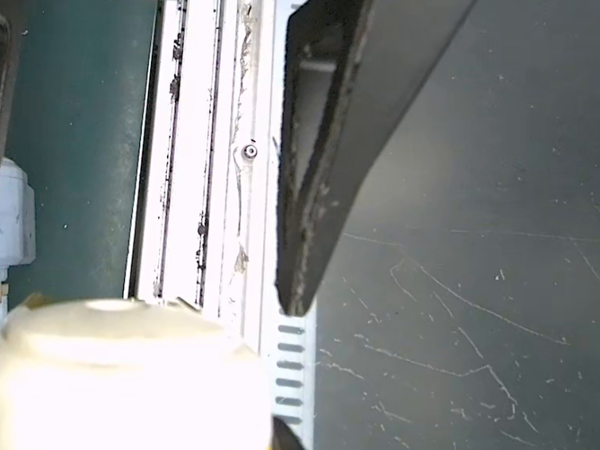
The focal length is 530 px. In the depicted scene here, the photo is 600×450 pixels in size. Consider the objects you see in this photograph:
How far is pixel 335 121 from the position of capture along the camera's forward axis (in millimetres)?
109

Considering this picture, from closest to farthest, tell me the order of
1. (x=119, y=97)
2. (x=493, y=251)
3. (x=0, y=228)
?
(x=0, y=228), (x=119, y=97), (x=493, y=251)

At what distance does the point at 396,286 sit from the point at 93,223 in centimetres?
22.0

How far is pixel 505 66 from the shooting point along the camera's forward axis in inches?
18.96

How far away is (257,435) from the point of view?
0.256ft

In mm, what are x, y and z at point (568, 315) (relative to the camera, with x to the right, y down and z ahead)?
(173, 54, 474)

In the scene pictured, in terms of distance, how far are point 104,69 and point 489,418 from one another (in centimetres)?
35.2

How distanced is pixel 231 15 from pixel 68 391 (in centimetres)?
39.3

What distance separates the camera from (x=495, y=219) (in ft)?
1.524

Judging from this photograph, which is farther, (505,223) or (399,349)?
(505,223)

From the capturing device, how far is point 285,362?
1.327 feet

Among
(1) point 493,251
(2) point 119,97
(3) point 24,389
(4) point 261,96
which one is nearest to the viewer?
(3) point 24,389

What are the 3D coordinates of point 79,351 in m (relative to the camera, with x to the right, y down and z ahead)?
(-0.030, 0.017, 0.071)

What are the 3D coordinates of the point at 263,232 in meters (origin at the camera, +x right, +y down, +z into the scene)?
(-0.029, 0.005, 0.408)

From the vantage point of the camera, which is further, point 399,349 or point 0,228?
point 399,349

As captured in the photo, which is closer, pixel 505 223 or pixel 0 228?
pixel 0 228

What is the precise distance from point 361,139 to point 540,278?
1.283 feet

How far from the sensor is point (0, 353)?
0.226 ft

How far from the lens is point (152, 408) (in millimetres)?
67

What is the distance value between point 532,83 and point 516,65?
0.017m

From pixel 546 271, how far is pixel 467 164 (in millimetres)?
86

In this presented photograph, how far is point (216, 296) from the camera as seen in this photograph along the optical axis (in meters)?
0.394

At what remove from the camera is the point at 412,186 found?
0.447 metres
